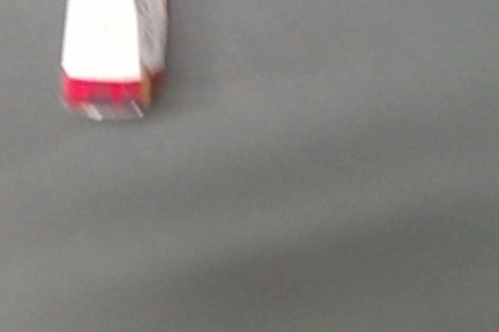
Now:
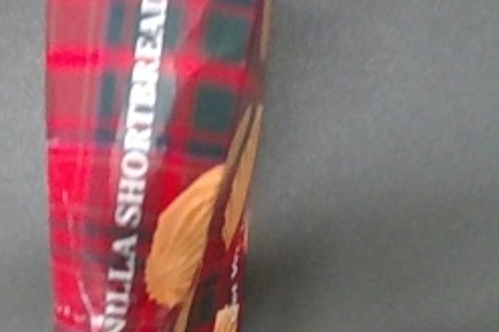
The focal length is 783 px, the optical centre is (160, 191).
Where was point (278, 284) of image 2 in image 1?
out of view
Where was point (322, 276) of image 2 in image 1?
out of view
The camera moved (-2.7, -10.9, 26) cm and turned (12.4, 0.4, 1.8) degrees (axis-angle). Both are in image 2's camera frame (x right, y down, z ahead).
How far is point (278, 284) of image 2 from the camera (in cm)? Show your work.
In image 1: out of view, so can't triangulate
Estimated depth ~ 24.2 cm
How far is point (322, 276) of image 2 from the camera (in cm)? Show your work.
In image 1: out of view, so can't triangulate
Estimated depth ~ 24.1 cm
